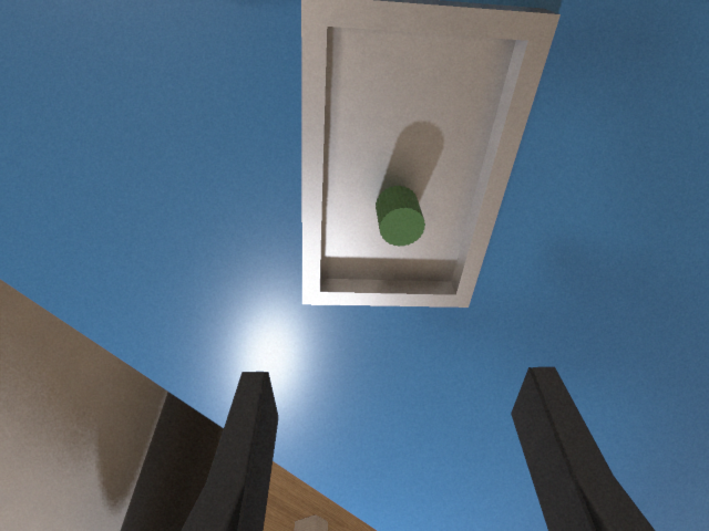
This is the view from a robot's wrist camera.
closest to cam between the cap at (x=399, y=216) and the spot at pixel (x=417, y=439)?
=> the cap at (x=399, y=216)
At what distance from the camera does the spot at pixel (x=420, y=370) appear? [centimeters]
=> approximately 25.2 centimeters
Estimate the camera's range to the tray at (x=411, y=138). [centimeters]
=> approximately 16.3 centimeters
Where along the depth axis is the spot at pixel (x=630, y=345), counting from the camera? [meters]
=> approximately 0.248 meters
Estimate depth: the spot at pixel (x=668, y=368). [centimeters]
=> approximately 26.3 centimeters
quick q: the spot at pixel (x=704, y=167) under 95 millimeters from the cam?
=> no
